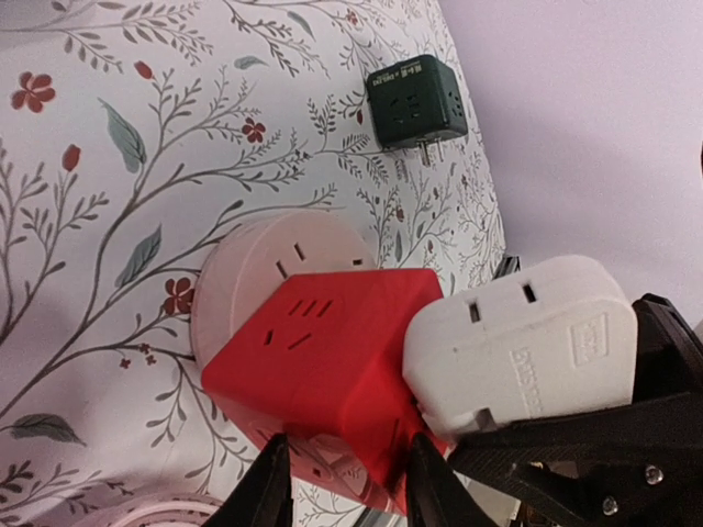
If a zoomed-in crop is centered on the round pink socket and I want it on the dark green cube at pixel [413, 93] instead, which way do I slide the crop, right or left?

right

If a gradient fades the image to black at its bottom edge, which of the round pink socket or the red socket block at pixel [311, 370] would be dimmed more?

the red socket block

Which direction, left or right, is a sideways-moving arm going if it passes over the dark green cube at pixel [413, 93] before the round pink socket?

left

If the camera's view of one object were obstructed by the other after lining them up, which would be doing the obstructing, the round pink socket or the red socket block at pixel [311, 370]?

the red socket block

